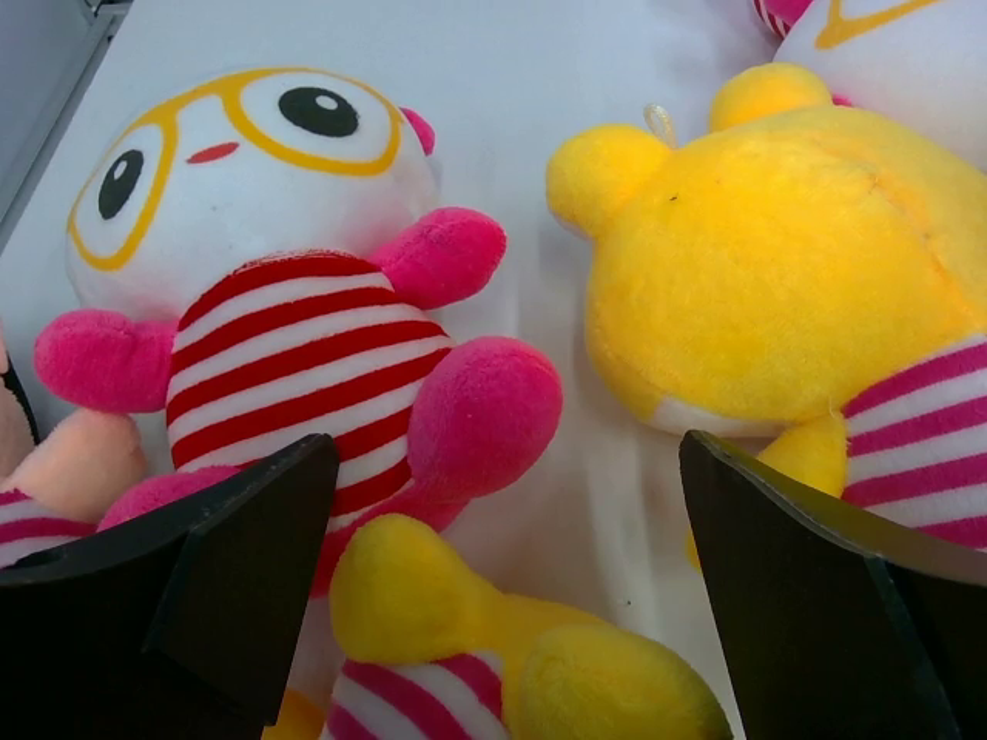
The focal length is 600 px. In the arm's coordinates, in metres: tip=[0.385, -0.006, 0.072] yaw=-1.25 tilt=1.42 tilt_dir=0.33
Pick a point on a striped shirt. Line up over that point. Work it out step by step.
Striped shirt: at (303, 346)
Spot straight below the gripper: (506, 453)
Error right in the image: about -0.053 m
Error up in the image: about 0.026 m
Image right, in the arm's axes = (cos(yaw), sin(yaw)) = (cos(-1.25), sin(-1.25)) = (0.315, -0.949)
Image up, in the arm's axes = (-sin(yaw), cos(yaw)) = (0.949, 0.315)
Move = error right * image right + error up * image up = -0.053 * (0.315, -0.949) + 0.026 * (0.949, 0.315) = (0.008, 0.058) m
Goal = tip + move = (0.385, -0.006) + (0.008, 0.058) = (0.393, 0.052) m
Length of the move = sqrt(0.008^2 + 0.058^2) = 0.059 m
Already lined up (within 0.02 m)? 0.059 >= 0.02, so no
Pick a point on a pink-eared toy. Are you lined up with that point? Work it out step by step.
Pink-eared toy: at (266, 250)
Spot straight below the gripper: (506, 453)
Error right in the image: about -0.066 m
Error up in the image: about 0.052 m
Image right, in the arm's axes = (cos(yaw), sin(yaw)) = (cos(-1.25), sin(-1.25)) = (0.315, -0.949)
Image up, in the arm's axes = (-sin(yaw), cos(yaw)) = (0.949, 0.315)
Move = error right * image right + error up * image up = -0.066 * (0.315, -0.949) + 0.052 * (0.949, 0.315) = (0.029, 0.079) m
Goal = tip + move = (0.385, -0.006) + (0.029, 0.079) = (0.414, 0.073) m
Length of the move = sqrt(0.029^2 + 0.079^2) = 0.084 m
Lined up (within 0.02 m)? 0.084 >= 0.02, so no
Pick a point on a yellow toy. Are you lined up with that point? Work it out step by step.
Yellow toy: at (790, 276)
Spot straight below the gripper: (506, 453)
Error right in the image: about 0.069 m
Error up in the image: about 0.032 m
Image right, in the arm's axes = (cos(yaw), sin(yaw)) = (cos(-1.25), sin(-1.25)) = (0.315, -0.949)
Image up, in the arm's axes = (-sin(yaw), cos(yaw)) = (0.949, 0.315)
Move = error right * image right + error up * image up = 0.069 * (0.315, -0.949) + 0.032 * (0.949, 0.315) = (0.052, -0.055) m
Goal = tip + move = (0.385, -0.006) + (0.052, -0.055) = (0.437, -0.061) m
Length of the move = sqrt(0.052^2 + (-0.055)^2) = 0.076 m
Lined up (within 0.02 m)? 0.076 >= 0.02, so no
